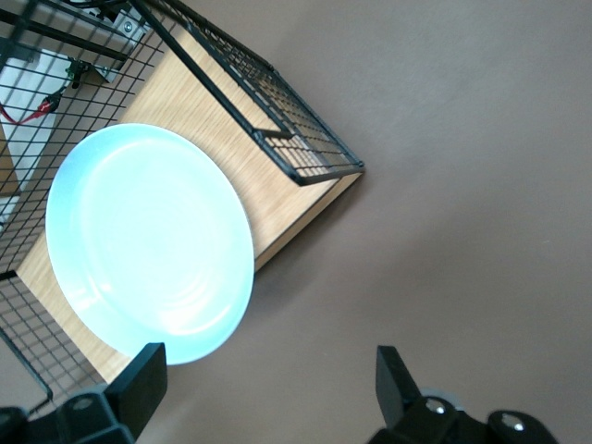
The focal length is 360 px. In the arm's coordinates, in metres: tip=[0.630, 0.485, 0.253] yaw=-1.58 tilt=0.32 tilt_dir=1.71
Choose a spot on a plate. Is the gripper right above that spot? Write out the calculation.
Plate: at (151, 242)
Where the gripper would land: (358, 239)
Error right in the image ≈ -0.142 m
Error up in the image ≈ 0.026 m
Image right, in the arm's axes = (cos(yaw), sin(yaw)) = (cos(-1.58), sin(-1.58)) = (-0.009, -1.000)
Image up, in the arm's axes = (-sin(yaw), cos(yaw)) = (1.000, -0.009)
Move = error right × image right + error up × image up = -0.142 × (-0.009, -1.000) + 0.026 × (1.000, -0.009) = (0.027, 0.142) m
Target = tip + move = (0.630, 0.485) + (0.027, 0.142) = (0.657, 0.627) m
Length of the move = √(0.027² + 0.142²) = 0.145 m
Lined up (within 0.02 m)? 0.145 ≥ 0.02, so no
